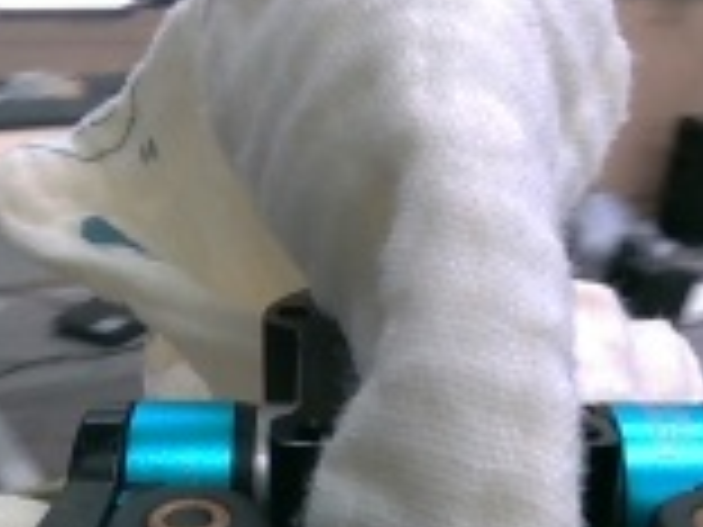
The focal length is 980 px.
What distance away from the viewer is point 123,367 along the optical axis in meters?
2.173

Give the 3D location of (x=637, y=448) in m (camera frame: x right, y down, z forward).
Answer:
(0.025, 0.016, 0.086)

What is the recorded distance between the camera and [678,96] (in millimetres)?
3406

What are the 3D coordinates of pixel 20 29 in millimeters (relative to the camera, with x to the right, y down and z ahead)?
(-648, -457, 1912)

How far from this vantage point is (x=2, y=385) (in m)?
2.052

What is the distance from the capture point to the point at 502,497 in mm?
68

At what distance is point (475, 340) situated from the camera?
0.073m

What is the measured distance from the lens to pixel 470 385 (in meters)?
0.071

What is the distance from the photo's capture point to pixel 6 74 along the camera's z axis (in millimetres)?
1890

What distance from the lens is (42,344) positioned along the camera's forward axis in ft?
7.430

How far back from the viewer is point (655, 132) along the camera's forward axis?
3.408m
